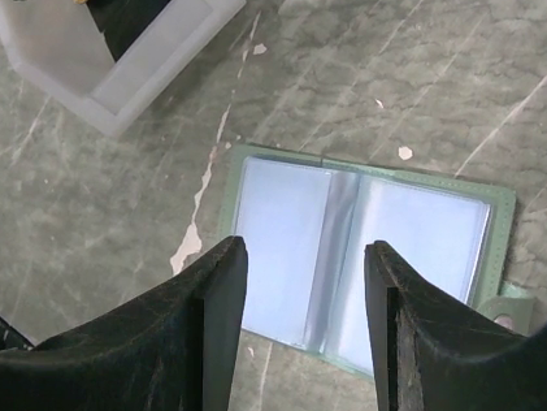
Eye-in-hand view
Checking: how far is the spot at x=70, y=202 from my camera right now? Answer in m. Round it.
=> approx. 0.39 metres
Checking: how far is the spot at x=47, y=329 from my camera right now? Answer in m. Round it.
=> approx. 0.40 metres
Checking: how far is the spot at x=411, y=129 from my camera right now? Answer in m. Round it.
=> approx. 0.25 metres
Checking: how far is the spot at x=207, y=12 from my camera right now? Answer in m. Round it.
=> approx. 0.28 metres
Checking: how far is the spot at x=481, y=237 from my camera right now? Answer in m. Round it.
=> approx. 0.22 metres
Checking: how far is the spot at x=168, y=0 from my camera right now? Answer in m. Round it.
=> approx. 0.32 metres
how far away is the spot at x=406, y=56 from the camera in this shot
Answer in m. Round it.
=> approx. 0.25 metres
